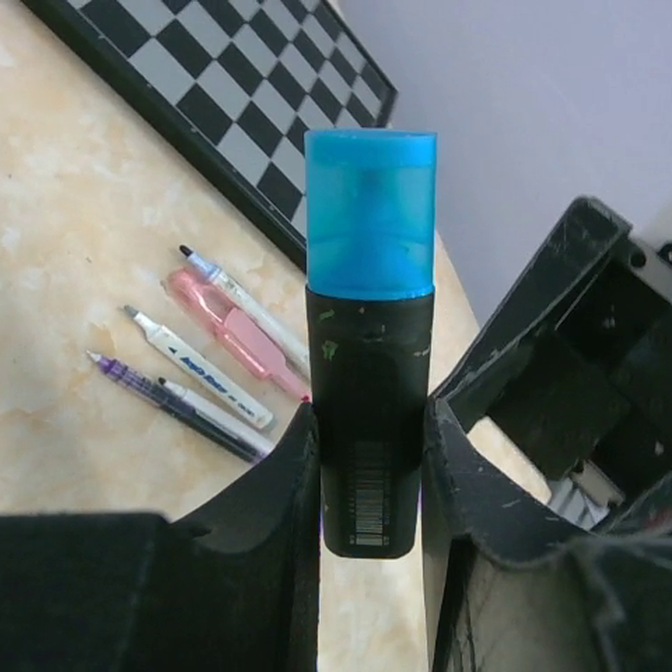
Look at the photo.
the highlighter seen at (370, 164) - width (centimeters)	2.6
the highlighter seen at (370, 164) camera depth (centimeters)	11.2
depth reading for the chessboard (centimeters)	44.6
